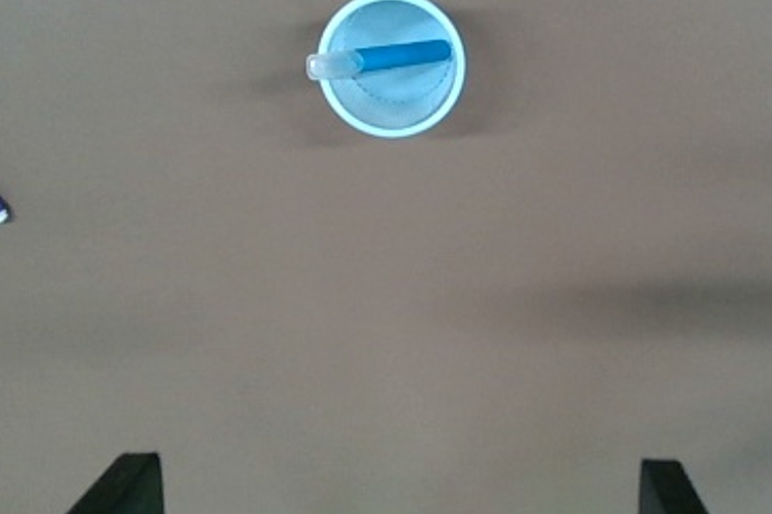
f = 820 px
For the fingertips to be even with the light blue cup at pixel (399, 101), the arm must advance 43.3 centimeters.
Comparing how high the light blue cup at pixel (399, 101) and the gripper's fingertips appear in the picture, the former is higher.
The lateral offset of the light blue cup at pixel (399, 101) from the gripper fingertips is 3.0 centimeters to the left.
